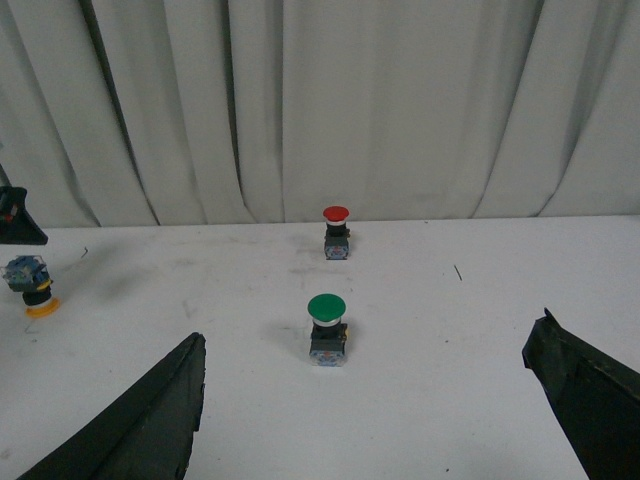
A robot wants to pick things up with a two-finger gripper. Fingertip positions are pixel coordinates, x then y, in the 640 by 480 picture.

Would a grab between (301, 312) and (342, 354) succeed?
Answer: Yes

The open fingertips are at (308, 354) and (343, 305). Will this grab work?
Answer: Yes

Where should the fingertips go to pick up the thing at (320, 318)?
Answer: [[298, 329], [355, 327]]

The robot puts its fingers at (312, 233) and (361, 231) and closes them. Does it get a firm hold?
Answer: Yes

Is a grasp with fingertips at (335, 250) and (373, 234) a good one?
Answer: No

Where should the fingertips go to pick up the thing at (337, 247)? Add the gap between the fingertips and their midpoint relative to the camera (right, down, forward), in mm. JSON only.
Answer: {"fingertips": [[317, 231], [355, 230]], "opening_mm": 57, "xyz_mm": [23, -20, 591]}

